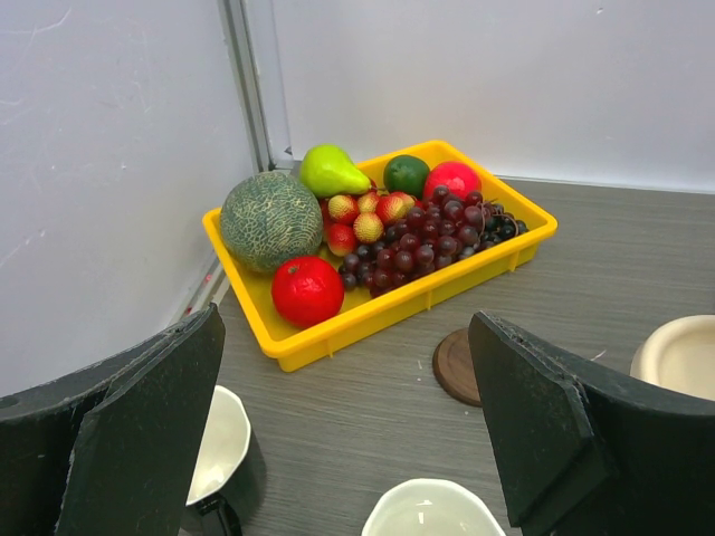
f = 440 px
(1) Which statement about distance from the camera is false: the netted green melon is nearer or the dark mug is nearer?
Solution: the netted green melon is nearer
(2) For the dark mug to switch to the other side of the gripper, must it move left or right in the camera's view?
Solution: right
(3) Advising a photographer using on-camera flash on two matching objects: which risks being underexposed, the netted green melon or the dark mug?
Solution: the netted green melon
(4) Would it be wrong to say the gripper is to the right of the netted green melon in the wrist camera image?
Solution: no
